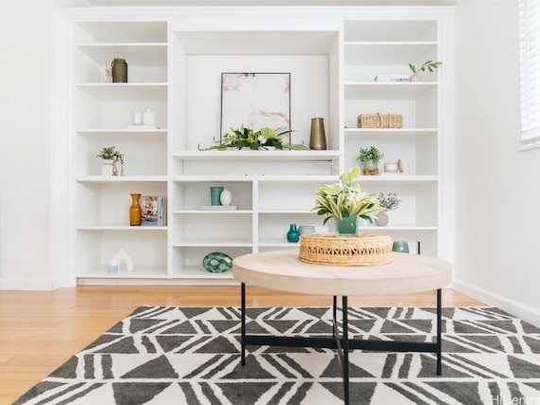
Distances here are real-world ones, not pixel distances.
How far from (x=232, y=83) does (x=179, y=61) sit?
51 cm

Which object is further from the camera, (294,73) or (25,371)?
(294,73)

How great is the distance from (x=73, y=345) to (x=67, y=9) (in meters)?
2.72

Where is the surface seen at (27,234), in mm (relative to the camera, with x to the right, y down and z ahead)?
(-1937, 258, 3038)

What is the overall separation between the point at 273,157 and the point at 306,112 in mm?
594

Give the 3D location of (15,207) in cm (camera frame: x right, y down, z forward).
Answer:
(-203, 4, 303)

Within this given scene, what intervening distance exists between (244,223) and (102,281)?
1.32 meters

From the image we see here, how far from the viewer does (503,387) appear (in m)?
1.38

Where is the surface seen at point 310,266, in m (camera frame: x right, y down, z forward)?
(0.14, 0.23, 1.35)

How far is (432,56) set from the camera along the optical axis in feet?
10.9

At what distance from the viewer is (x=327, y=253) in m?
1.38

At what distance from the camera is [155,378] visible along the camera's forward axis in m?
1.45

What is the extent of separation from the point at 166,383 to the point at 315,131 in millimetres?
2429

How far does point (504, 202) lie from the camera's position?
8.03 ft

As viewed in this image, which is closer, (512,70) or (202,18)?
(512,70)

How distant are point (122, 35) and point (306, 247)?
293cm

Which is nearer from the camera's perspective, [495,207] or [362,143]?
[495,207]

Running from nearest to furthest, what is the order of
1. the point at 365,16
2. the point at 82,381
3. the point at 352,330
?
the point at 82,381, the point at 352,330, the point at 365,16

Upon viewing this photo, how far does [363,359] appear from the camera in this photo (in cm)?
163

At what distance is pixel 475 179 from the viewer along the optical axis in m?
2.81

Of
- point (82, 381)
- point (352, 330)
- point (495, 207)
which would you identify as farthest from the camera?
point (495, 207)

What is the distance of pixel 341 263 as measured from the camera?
1.36m

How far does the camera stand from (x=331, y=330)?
6.70 ft
